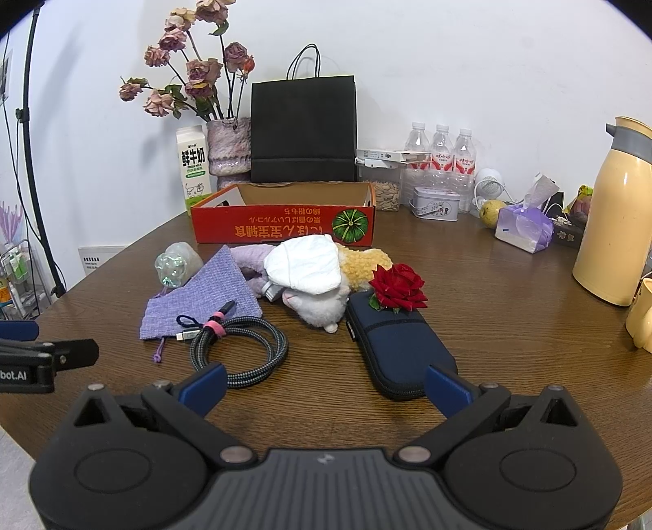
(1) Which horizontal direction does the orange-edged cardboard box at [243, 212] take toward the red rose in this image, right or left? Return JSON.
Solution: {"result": "right"}
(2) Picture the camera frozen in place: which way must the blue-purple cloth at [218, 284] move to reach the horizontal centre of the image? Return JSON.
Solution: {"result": "right"}
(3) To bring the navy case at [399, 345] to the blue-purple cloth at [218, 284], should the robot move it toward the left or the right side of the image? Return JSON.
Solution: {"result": "left"}
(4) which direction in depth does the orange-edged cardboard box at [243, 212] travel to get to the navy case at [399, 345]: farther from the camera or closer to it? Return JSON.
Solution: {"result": "closer"}
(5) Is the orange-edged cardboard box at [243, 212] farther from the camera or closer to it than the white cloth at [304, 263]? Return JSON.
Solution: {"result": "farther"}
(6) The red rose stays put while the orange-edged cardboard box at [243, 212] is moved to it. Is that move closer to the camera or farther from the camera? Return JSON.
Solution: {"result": "closer"}
